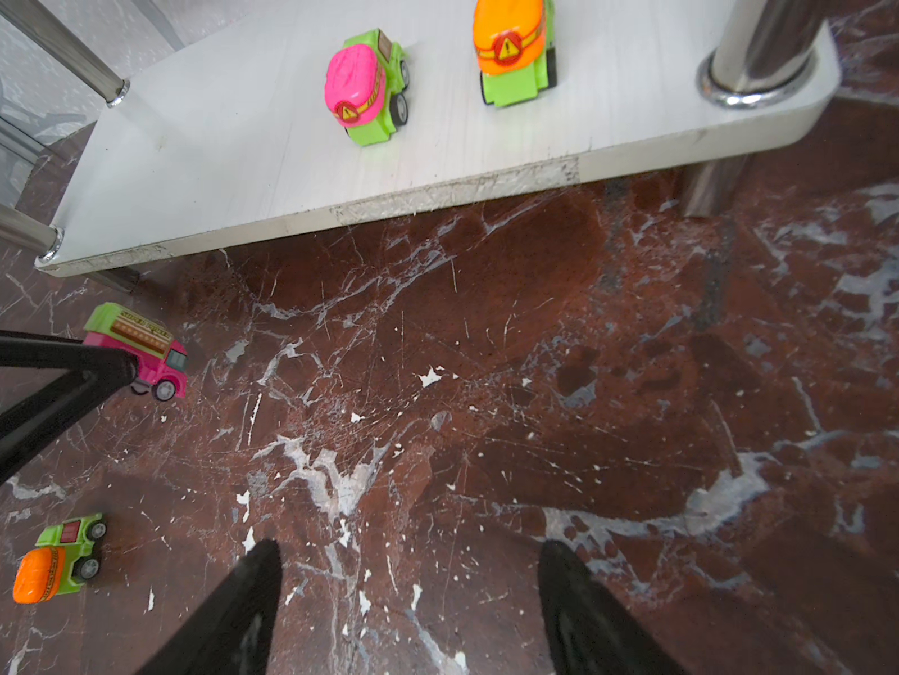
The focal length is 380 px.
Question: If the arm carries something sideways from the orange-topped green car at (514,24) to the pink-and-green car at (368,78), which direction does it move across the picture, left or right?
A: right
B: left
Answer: B

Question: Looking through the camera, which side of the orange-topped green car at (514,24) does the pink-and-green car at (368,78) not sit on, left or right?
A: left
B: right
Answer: B

